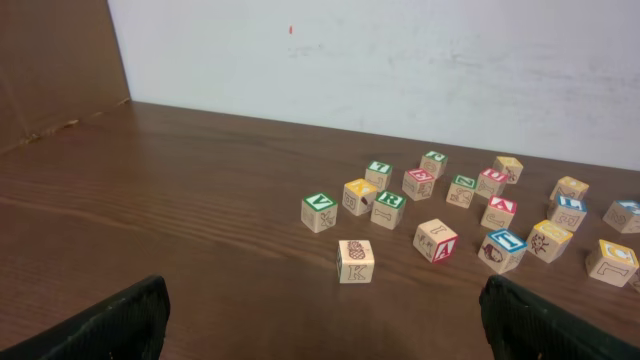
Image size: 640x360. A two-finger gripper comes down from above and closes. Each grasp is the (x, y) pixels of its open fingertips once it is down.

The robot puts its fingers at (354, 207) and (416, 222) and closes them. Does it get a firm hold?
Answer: No

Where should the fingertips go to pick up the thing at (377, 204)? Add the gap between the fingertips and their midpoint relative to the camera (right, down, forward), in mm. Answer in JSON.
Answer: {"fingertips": [[375, 230], [415, 214]], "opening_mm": 64, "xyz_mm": [87, 48, 381]}

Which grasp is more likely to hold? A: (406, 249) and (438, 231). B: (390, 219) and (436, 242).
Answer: A

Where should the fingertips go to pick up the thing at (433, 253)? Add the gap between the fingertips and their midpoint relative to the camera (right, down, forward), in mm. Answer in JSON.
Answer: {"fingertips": [[414, 226], [457, 269]], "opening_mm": 69, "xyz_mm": [121, 71, 349]}

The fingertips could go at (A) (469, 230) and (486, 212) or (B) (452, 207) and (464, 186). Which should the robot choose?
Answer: B

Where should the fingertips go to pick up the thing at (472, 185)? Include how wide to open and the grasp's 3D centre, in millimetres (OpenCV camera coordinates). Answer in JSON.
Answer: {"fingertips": [[441, 190], [479, 203]], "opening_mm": 50, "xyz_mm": [185, 22, 435]}

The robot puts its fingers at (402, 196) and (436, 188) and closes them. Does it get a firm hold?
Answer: Yes

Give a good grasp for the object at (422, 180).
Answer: [[396, 184], [436, 191]]

